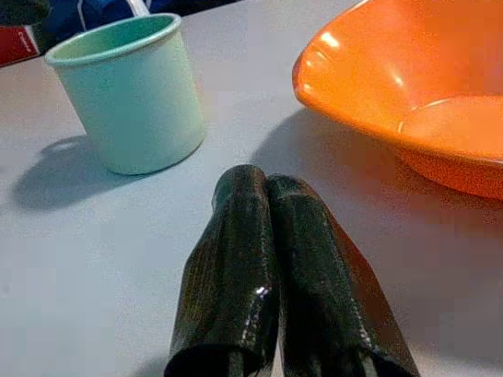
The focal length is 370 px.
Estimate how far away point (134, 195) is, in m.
0.218
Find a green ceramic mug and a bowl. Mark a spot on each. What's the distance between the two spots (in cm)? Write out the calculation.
Green ceramic mug: at (125, 75), depth ≈ 20.1 cm
Bowl: at (422, 70), depth ≈ 22.4 cm
Difference across the image ≈ 17.2 cm
Depth difference = 22.4 - 20.1 = 2.3 cm
Straight-line distance = √(difference across the image² + depth difference²) = √(17.2² + 2.3²) = 17.4 cm
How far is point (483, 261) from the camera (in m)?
0.132
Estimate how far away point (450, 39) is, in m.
0.224
